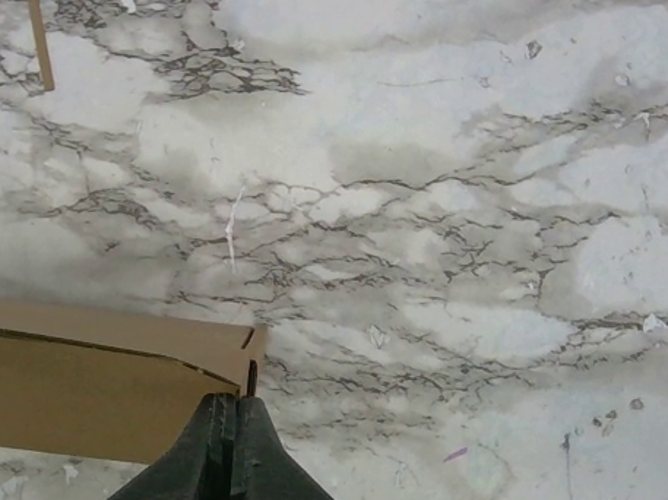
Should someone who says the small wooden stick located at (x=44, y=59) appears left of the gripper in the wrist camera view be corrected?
no
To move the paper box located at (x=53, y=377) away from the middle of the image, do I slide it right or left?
left
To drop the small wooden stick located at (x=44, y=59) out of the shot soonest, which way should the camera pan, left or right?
right
